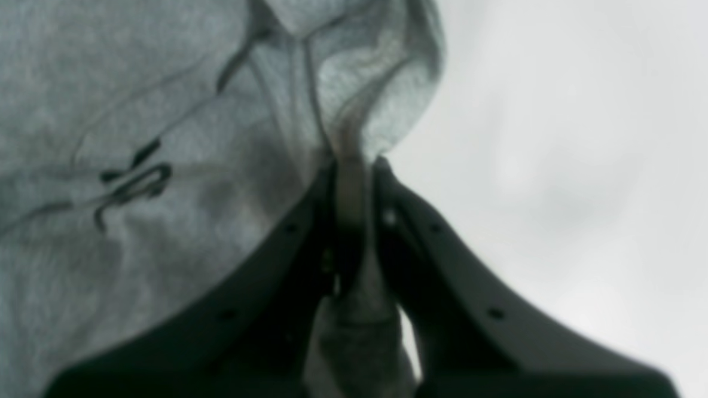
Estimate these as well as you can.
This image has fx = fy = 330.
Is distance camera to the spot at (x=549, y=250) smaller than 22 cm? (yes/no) Yes.
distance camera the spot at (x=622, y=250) Around 13.8 cm.
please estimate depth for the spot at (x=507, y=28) Around 15.3 cm.
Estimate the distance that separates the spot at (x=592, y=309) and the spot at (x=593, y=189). Around 5.3 cm.
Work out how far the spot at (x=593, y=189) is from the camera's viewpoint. Around 14.0 cm.
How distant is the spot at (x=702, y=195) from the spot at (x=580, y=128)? Around 5.9 cm.
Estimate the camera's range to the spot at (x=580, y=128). Around 14.3 cm.
